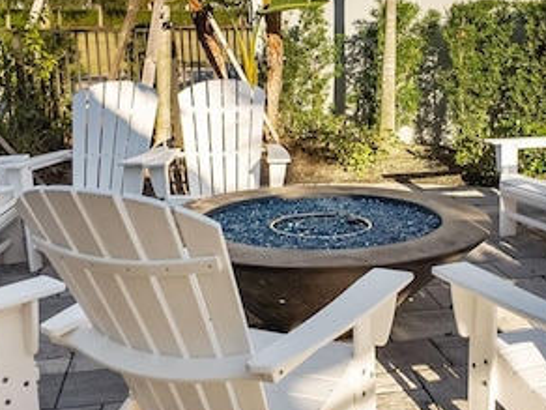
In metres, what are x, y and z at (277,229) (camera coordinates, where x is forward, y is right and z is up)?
(3.49, 0.03, -0.11)

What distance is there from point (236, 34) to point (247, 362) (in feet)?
22.3

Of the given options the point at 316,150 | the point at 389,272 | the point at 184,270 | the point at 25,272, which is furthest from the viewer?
the point at 316,150

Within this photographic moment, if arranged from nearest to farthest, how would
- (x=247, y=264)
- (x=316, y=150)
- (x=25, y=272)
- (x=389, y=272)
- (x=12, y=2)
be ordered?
1. (x=389, y=272)
2. (x=247, y=264)
3. (x=25, y=272)
4. (x=316, y=150)
5. (x=12, y=2)

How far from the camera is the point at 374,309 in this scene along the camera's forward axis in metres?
2.06

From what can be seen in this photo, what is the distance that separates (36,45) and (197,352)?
5759 millimetres

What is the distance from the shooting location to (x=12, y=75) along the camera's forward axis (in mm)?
6881

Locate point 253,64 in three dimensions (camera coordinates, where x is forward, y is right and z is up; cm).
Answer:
(782, -20, 151)

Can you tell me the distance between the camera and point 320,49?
880 cm

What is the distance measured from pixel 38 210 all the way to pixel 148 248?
339 mm

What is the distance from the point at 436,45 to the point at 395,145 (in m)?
1.29

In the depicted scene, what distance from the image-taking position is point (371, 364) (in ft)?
7.36

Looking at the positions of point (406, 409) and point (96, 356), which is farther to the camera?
point (406, 409)

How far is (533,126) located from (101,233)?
5.85 m

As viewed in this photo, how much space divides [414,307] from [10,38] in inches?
189

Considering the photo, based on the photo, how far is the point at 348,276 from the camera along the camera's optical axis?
110 inches

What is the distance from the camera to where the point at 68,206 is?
180 centimetres

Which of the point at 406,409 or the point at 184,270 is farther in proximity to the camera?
the point at 406,409

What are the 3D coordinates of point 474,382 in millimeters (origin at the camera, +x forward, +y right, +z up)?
(2367, 663, -585)

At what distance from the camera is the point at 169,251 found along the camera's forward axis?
1.73 m

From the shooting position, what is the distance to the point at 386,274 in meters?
2.27

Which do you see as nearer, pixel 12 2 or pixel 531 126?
pixel 531 126

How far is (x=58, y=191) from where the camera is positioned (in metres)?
1.77
